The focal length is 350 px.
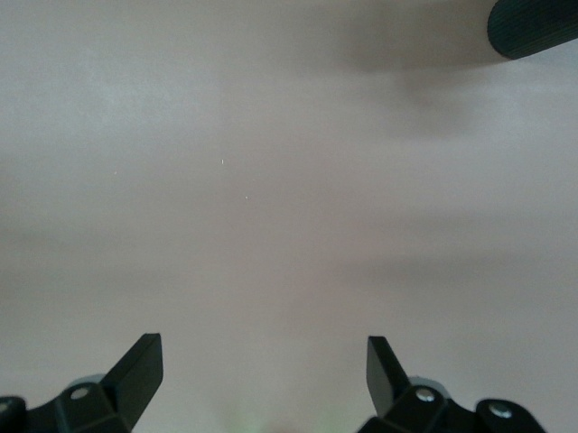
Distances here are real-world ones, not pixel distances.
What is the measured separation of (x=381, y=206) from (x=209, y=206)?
0.28 m

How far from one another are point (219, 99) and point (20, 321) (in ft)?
1.72

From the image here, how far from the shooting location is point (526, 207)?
572 mm

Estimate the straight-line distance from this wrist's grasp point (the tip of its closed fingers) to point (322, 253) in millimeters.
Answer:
428

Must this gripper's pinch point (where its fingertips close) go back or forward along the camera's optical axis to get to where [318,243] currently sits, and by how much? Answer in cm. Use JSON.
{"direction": "forward", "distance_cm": 41.9}

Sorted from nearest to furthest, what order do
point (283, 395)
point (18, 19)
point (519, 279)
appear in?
1. point (18, 19)
2. point (519, 279)
3. point (283, 395)

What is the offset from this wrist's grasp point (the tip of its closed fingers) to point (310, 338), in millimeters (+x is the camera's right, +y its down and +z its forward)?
(45, 156, 457)

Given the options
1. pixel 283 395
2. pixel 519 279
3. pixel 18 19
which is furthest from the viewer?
pixel 283 395

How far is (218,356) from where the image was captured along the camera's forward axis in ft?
2.06

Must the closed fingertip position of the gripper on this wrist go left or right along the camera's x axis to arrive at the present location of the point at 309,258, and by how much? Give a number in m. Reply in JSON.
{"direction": "right", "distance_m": 0.041}

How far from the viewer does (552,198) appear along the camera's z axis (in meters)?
0.57

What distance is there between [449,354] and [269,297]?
13.53 inches

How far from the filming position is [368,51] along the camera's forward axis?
520 mm

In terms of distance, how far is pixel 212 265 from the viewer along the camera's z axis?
1.938 ft

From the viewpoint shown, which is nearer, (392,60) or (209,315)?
(392,60)

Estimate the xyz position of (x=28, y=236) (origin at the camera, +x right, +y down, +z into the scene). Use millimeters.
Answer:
(-439, 32, 578)

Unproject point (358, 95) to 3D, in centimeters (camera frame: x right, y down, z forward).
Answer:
(10.2, -18.8, 53.3)

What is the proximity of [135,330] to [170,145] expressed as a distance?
0.33m

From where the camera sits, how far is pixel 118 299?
603 millimetres

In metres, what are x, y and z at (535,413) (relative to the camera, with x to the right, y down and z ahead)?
(0.462, 0.371, 0.657)

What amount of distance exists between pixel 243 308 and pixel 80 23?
1.668ft

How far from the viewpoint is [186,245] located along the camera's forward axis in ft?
1.91

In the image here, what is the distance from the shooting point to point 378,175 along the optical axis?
0.56 metres

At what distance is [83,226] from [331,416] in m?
0.56

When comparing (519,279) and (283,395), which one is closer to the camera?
(519,279)

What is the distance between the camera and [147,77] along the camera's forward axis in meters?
0.53

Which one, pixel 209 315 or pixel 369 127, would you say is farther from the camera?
pixel 209 315
